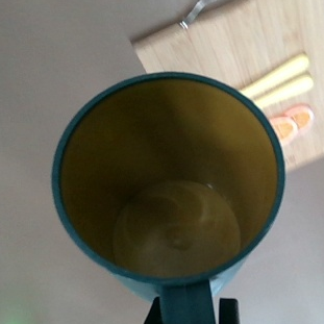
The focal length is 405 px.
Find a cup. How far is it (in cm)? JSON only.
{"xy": [168, 179], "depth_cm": 19.0}
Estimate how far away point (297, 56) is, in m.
0.547
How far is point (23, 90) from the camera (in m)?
0.488
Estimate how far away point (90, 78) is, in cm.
50.3
